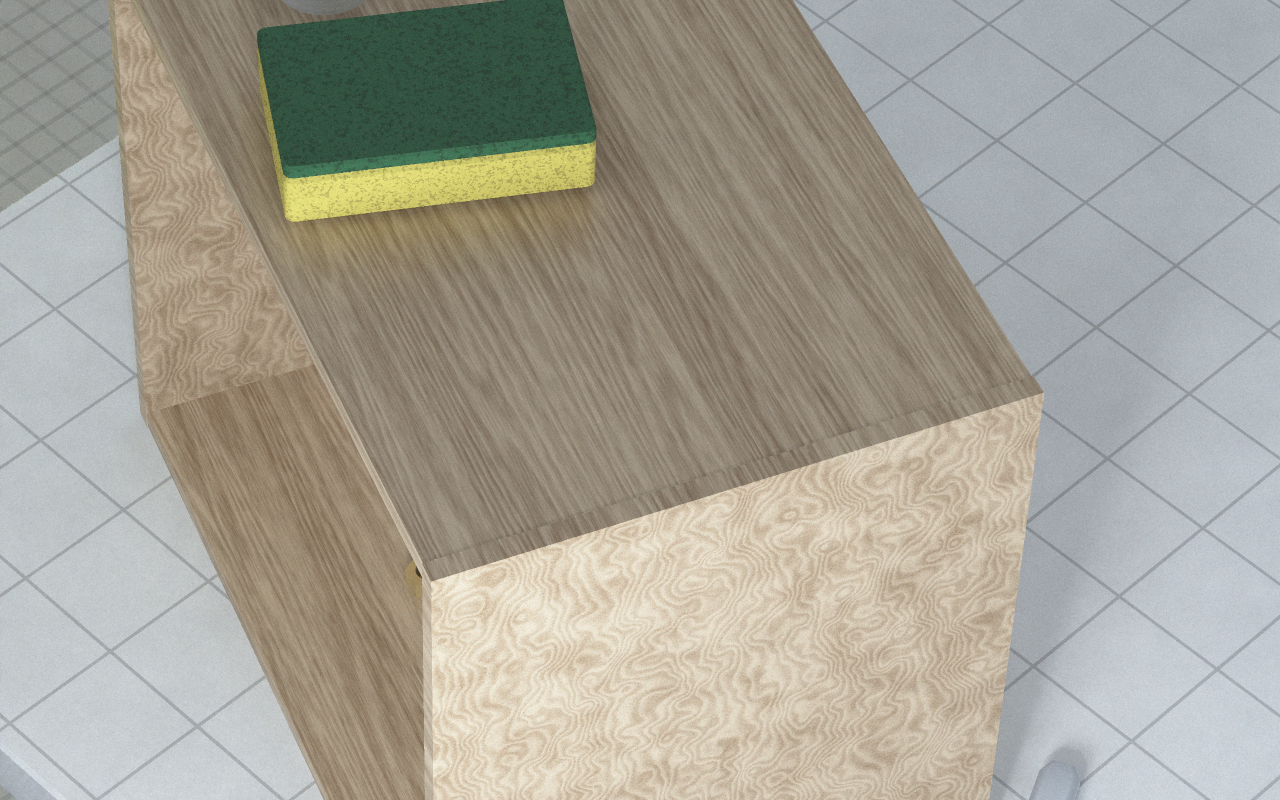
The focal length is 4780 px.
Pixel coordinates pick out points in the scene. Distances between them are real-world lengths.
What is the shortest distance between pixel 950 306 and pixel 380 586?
13.70 inches

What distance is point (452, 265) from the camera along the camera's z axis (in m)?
1.699

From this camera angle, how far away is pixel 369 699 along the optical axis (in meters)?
1.904

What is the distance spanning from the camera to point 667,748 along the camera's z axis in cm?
173.0

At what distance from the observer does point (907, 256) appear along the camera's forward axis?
1708 mm

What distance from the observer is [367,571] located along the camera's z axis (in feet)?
6.391

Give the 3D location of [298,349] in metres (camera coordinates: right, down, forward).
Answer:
(-0.144, -0.021, 2.011)

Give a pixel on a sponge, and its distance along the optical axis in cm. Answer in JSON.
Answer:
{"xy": [425, 108], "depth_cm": 171.0}

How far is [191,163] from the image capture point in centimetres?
190.4

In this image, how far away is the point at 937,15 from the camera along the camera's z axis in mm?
2185

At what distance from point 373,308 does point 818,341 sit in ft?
0.515

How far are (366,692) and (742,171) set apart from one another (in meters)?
0.302

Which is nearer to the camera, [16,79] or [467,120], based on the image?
[467,120]

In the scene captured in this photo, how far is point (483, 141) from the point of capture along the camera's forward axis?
1700mm

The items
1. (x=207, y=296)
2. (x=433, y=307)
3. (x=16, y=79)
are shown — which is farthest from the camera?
(x=16, y=79)

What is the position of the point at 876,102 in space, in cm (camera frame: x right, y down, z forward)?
(10.6, -13.4, 214.7)

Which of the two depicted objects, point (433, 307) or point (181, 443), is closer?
point (433, 307)

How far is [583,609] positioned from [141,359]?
388 mm
